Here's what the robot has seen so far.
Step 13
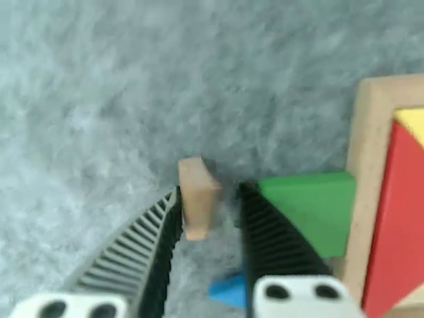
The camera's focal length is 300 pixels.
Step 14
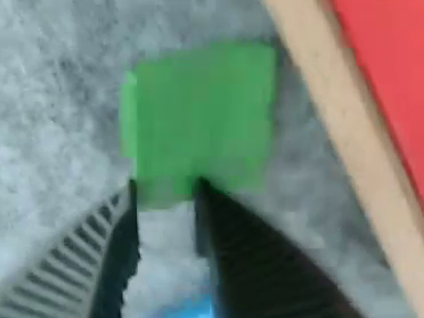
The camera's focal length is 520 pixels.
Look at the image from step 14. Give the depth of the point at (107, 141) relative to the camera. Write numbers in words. Twelve centimetres
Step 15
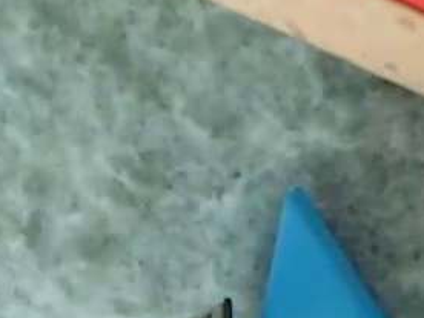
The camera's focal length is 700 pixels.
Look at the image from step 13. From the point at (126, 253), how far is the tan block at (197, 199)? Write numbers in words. Three centimetres
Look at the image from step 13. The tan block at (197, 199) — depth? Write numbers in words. Ten centimetres
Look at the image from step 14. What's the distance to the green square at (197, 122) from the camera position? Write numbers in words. Eleven centimetres
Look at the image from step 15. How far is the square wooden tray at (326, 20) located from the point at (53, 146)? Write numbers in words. Five centimetres
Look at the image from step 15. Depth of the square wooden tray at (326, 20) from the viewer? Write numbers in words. Nine centimetres
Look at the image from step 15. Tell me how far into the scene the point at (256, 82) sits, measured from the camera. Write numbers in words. Eleven centimetres
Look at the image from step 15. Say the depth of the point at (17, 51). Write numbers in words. Eleven centimetres
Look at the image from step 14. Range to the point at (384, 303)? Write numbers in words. Fifteen centimetres
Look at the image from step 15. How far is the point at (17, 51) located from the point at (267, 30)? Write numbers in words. Four centimetres
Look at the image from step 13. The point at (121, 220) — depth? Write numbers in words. Twelve centimetres
